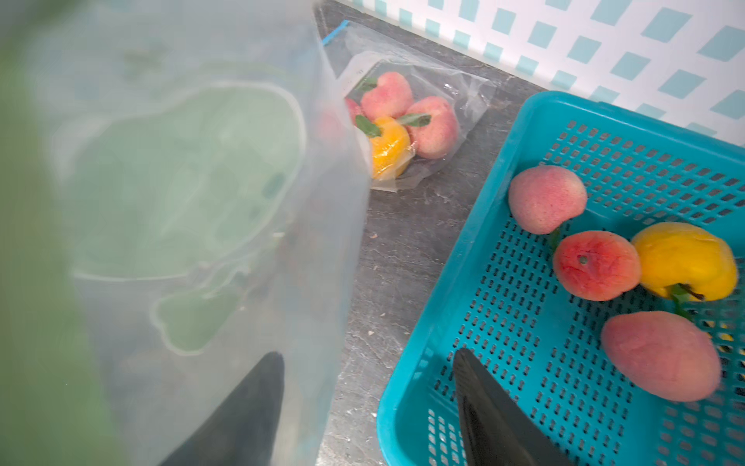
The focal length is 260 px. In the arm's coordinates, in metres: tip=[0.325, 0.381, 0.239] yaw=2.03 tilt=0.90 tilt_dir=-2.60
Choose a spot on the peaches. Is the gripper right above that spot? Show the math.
Peaches: at (596, 265)
Spot straight below the gripper: (388, 362)
Offset right in the image ~ 0.204 m
Offset up in the image ~ 0.082 m
Image right, in the arm's axes = (cos(yaw), sin(yaw)) = (cos(2.03), sin(2.03)) = (-0.443, 0.896)
Image up, in the arm's axes = (-sin(yaw), cos(yaw)) = (-0.896, -0.443)
Move = offset right * image right + offset up * image up = 0.204 * (-0.443, 0.896) + 0.082 * (-0.896, -0.443) = (-0.164, 0.146) m
New position = tip + move = (0.325, 0.381) + (-0.164, 0.146) = (0.161, 0.527) m
Length of the move = sqrt((-0.164)**2 + 0.146**2) = 0.220 m
Lined up (within 0.02 m)? 0.220 >= 0.02, so no
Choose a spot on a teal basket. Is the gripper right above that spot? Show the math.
Teal basket: at (565, 364)
Spot straight below the gripper: (388, 362)
Offset right in the image ~ 0.188 m
Offset up in the image ~ 0.001 m
Image right, in the arm's axes = (cos(yaw), sin(yaw)) = (cos(2.03), sin(2.03)) = (-0.443, 0.896)
Image up, in the arm's axes = (-sin(yaw), cos(yaw)) = (-0.896, -0.443)
Move = offset right * image right + offset up * image up = 0.188 * (-0.443, 0.896) + 0.001 * (-0.896, -0.443) = (-0.084, 0.168) m
New position = tip + move = (0.325, 0.381) + (-0.084, 0.168) = (0.241, 0.549) m
Length of the move = sqrt((-0.084)**2 + 0.168**2) = 0.188 m
Lined up (within 0.02 m)? 0.188 >= 0.02, so no
